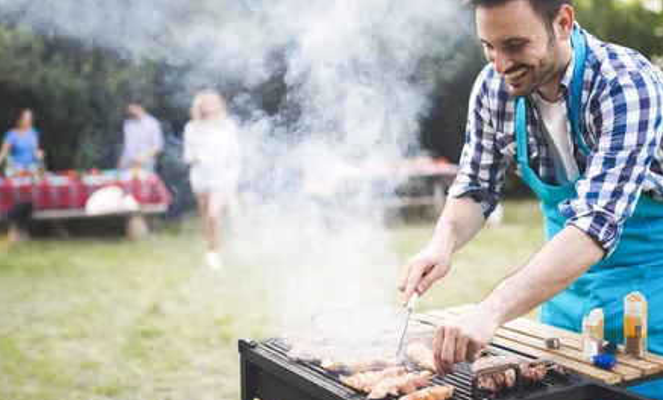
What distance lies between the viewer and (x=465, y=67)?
39.1 ft

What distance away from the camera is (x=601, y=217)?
2.09m

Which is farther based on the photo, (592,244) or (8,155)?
(8,155)

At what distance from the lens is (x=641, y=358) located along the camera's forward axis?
2308mm

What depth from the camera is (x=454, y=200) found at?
279 cm

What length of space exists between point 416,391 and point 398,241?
8.03m

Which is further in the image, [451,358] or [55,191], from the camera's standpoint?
[55,191]

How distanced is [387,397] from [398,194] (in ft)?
33.9

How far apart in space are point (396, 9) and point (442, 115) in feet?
25.8

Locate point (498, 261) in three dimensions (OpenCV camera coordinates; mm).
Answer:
(1893, 697, 8453)

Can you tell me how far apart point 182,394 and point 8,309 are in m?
2.84

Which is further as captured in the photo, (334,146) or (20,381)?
(334,146)

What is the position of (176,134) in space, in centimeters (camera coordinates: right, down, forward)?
(-295, -126, 1444)

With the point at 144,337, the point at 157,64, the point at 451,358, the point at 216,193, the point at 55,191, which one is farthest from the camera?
the point at 157,64

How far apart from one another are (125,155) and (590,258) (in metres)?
9.53

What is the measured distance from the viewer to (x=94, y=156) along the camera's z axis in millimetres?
13426

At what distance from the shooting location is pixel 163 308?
6.85 meters

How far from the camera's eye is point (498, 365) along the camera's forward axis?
2.04 m

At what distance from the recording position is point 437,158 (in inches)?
548

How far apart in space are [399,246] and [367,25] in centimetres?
454

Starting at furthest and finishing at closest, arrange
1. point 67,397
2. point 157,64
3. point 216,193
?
point 157,64 → point 216,193 → point 67,397

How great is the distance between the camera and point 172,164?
13.9 m

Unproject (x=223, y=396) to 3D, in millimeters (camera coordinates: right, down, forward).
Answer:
(-682, 1246, 4763)
